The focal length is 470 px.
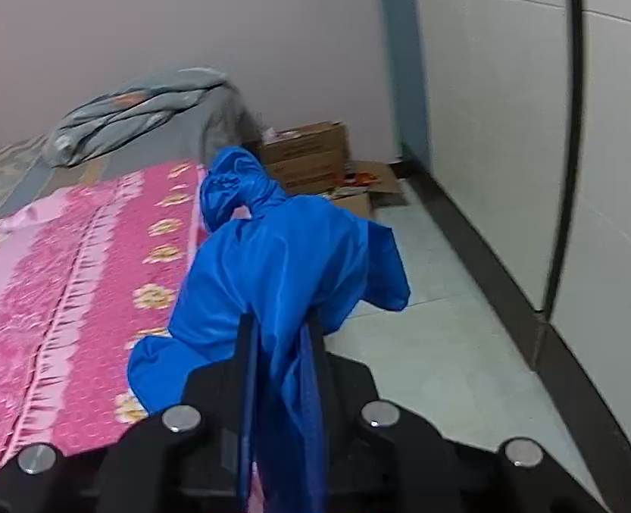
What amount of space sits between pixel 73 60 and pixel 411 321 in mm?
1547

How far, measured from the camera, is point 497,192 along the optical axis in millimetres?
1069

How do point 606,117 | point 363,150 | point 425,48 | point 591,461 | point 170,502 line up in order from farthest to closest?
1. point 363,150
2. point 425,48
3. point 591,461
4. point 606,117
5. point 170,502

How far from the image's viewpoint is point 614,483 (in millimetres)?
672

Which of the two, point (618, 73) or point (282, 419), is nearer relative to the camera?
point (282, 419)

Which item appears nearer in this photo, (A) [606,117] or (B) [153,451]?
(B) [153,451]

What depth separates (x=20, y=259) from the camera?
67.9 centimetres

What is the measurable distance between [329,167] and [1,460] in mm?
1399

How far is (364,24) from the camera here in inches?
62.93

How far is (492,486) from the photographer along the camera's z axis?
69 mm

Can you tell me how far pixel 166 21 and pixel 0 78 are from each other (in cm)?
76.4

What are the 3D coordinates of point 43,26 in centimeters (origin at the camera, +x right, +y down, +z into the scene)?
(-104.6, -87.5, 141.5)

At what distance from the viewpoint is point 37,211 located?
851 millimetres

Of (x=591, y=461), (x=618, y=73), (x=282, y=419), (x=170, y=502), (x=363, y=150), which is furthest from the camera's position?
(x=363, y=150)

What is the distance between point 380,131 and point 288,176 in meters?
0.506

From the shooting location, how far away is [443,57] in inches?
45.92

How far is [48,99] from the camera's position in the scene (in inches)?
62.36

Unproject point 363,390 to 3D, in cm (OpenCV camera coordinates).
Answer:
(1.0, 2.7, 9.2)

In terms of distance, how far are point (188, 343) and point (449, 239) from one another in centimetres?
146.6

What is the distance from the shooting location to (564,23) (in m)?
0.608

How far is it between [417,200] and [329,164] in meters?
0.417

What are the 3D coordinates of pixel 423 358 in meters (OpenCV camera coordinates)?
(0.280, 0.263, 1.161)
